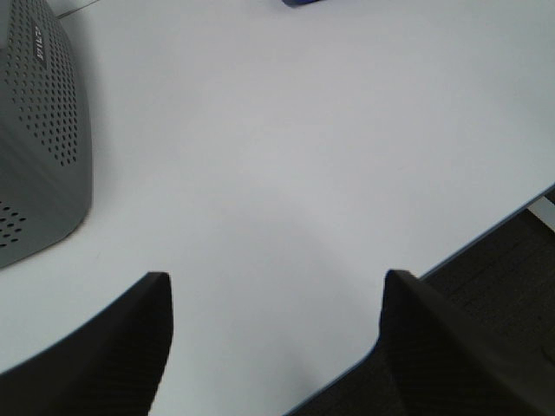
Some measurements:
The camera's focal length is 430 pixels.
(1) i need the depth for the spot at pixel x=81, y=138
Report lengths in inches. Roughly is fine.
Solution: I'd say 17 in.
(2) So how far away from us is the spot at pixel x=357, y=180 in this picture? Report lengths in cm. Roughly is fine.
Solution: Maybe 40 cm.
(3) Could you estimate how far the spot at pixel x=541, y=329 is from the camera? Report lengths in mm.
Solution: 949 mm or so.
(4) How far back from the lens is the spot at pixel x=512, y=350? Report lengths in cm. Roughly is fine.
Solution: It's about 8 cm away.
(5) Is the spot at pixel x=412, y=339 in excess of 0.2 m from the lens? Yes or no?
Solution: No
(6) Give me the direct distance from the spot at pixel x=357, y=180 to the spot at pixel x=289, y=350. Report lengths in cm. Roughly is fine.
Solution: I get 16 cm.
